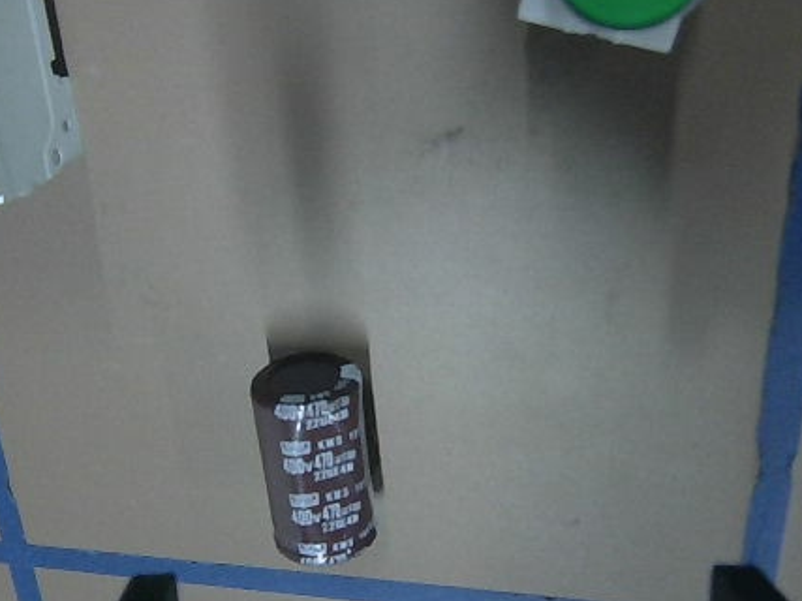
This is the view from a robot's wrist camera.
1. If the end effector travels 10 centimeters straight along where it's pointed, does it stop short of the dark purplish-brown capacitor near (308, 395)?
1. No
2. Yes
1. No
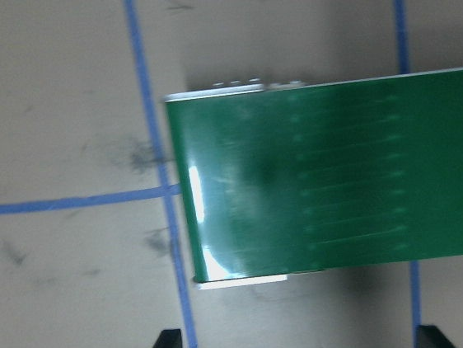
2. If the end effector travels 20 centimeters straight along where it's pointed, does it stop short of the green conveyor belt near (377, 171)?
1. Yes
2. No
2. No
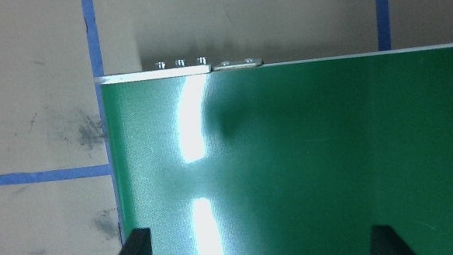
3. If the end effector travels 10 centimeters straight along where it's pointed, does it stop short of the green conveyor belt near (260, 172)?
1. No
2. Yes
1. No
